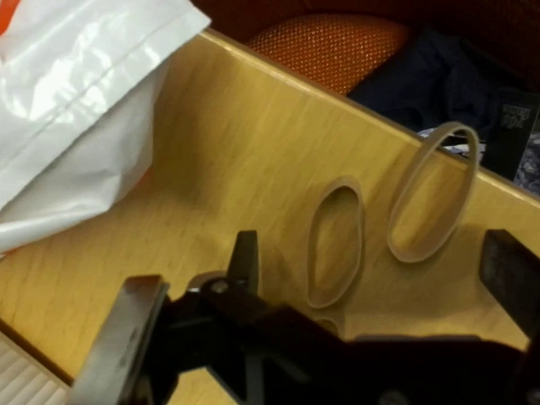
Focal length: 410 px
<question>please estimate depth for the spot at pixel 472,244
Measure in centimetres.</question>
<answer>The depth of the spot at pixel 472,244 is 16.1 centimetres.</answer>
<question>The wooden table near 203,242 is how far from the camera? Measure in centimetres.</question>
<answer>The wooden table near 203,242 appears at a camera distance of 18.7 centimetres.</answer>
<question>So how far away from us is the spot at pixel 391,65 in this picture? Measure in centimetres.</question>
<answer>The camera sees the spot at pixel 391,65 at a depth of 40.4 centimetres.</answer>
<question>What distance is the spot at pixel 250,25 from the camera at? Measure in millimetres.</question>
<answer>Seen from the camera, the spot at pixel 250,25 lies at a depth of 422 millimetres.</answer>
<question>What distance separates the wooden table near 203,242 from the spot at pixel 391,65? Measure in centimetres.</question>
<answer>Between the wooden table near 203,242 and the spot at pixel 391,65, the distance is 30.6 centimetres.</answer>
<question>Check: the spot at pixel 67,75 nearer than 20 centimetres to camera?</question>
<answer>Yes</answer>
